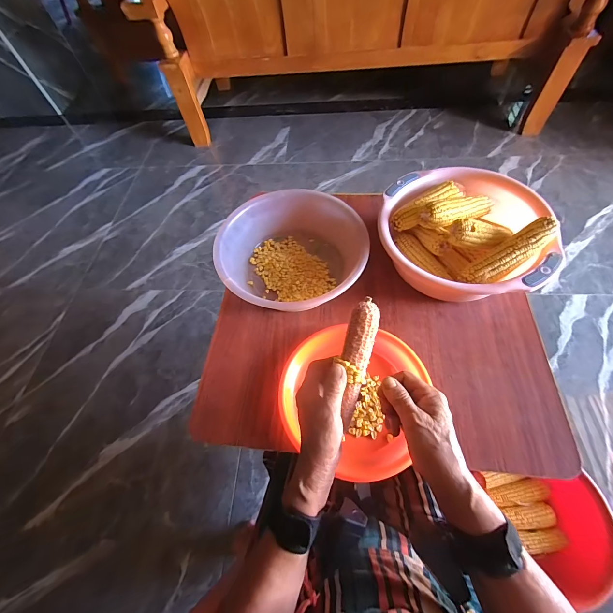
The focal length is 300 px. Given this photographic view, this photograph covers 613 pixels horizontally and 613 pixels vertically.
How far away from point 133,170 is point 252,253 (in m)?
1.242

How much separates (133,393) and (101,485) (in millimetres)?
250

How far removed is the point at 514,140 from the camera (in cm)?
156.1

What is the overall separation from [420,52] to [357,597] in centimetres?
188.8

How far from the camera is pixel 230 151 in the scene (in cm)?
164.8

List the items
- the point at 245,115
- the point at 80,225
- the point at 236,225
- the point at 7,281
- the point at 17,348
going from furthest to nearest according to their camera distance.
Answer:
1. the point at 245,115
2. the point at 80,225
3. the point at 7,281
4. the point at 17,348
5. the point at 236,225

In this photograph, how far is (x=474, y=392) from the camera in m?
0.481

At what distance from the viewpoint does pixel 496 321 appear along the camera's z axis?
0.538 metres

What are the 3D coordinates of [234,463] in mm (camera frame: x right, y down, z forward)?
(-207, 451, 850)

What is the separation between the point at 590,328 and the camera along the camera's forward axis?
41.80 inches

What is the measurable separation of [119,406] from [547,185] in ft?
6.726

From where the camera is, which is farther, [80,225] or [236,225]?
[80,225]

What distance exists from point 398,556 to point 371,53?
6.036ft

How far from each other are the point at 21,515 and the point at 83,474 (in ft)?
0.492

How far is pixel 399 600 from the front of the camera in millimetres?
320

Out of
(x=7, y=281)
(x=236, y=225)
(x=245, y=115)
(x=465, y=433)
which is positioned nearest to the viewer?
(x=465, y=433)

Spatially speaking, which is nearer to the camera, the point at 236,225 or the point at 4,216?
the point at 236,225

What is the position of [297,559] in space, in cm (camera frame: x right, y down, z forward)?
(-0.9, 25.3, 29.7)

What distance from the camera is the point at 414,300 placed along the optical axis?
57.4 cm

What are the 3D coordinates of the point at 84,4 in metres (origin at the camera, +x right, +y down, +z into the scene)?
(-1.272, -1.728, 1.699)

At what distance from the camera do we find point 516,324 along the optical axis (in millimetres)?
536

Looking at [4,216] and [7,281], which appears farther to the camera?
[4,216]

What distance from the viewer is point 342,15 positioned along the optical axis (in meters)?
1.242
